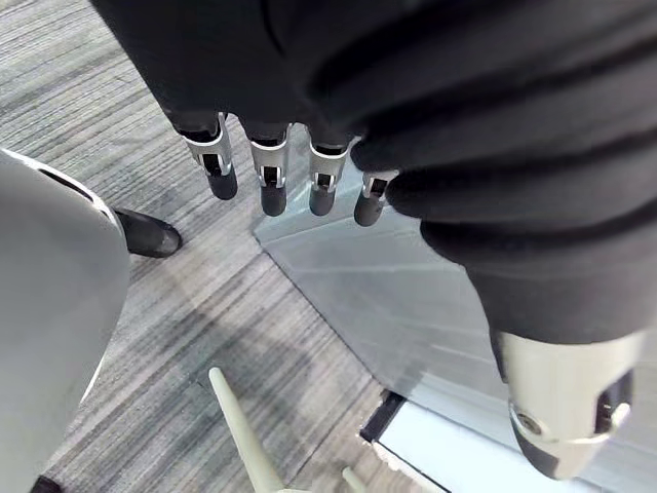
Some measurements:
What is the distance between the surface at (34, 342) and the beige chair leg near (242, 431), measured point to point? Estimated: 32 cm.
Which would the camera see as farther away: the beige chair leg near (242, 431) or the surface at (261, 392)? Probably the surface at (261, 392).
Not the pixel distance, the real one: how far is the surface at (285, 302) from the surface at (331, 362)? Roughly 18 cm in a straight line.
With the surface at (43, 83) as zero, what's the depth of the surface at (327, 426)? Close to 20 cm.
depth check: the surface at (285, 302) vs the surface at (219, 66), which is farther It's the surface at (285, 302).
